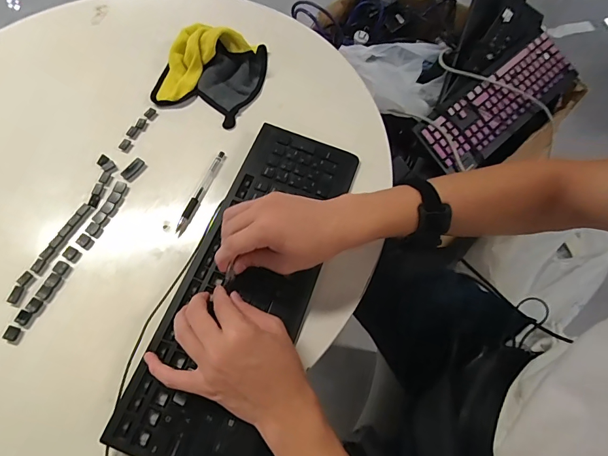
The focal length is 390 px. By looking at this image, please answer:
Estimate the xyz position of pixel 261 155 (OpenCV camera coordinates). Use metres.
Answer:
(-0.058, -0.098, 0.525)

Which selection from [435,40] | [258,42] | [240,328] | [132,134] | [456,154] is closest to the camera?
[240,328]

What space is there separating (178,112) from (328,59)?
0.831 ft

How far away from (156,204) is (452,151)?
584mm

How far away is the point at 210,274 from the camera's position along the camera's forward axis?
0.460 m

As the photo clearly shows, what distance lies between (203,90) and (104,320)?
1.182 feet

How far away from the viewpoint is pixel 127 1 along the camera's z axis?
0.704 meters

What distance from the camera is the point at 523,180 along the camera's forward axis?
0.423 metres

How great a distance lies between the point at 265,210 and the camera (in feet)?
1.308

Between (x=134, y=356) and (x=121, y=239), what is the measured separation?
15.2 cm

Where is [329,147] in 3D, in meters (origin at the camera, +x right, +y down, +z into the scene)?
(0.034, -0.111, 0.539)

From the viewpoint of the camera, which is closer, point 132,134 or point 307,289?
point 307,289

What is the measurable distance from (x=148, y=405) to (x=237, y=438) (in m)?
0.098

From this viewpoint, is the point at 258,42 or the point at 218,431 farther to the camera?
the point at 258,42

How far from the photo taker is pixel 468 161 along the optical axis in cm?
81.0

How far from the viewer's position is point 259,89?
1.996 feet

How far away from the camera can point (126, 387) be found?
0.411 metres

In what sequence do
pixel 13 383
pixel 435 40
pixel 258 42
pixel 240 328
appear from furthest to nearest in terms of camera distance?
pixel 435 40
pixel 258 42
pixel 13 383
pixel 240 328

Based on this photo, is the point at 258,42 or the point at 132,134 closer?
the point at 132,134

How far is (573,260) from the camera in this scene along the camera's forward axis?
888 mm

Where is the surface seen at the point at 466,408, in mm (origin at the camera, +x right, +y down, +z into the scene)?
(182, 203, 457)

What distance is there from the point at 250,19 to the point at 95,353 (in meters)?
0.541

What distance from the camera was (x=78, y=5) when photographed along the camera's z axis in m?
0.688
